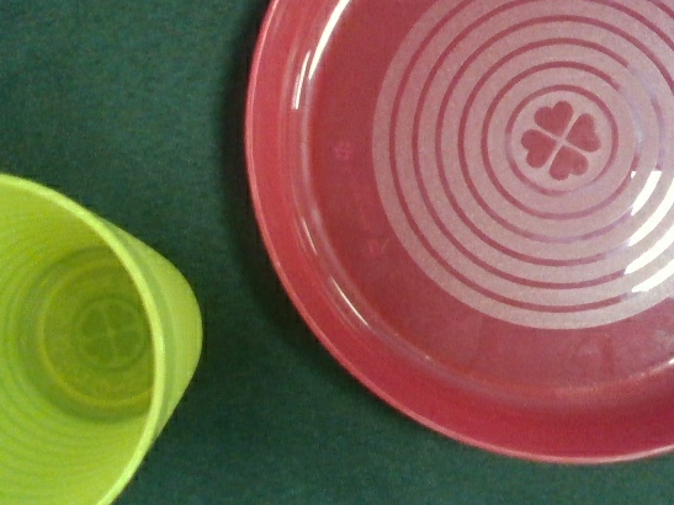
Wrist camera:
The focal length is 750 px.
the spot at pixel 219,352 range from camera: 23.2 cm
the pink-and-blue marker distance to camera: No pink-and-blue marker in view
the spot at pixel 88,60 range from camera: 23.6 cm
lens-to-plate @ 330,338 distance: 21.5 cm
